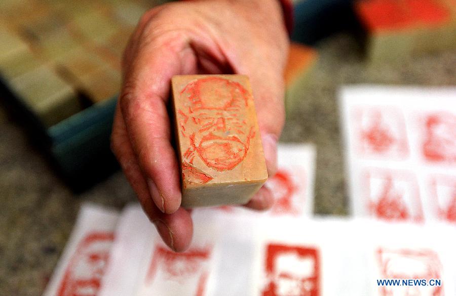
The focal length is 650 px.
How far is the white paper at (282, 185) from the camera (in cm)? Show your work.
Opposite edges: (215, 207), (313, 207)
Actual span ≈ 4.8 cm
Apparent span = 313 - 215 = 98 px
Depth = focal length · actual span / apparent span = 650 · 4.8 / 98 = 31.8 cm
